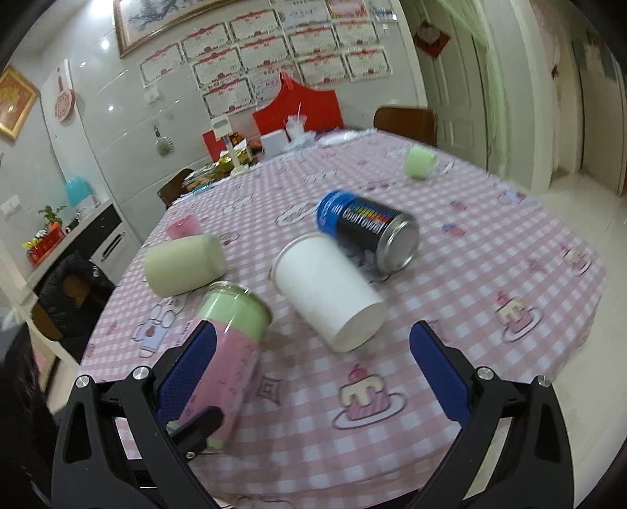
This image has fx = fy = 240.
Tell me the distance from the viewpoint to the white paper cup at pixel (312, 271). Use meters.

It's roughly 0.189 meters from the lens.

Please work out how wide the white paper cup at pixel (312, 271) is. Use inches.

Looks like 2.3 inches.

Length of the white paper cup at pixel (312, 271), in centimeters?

Maybe 10.5 centimeters.

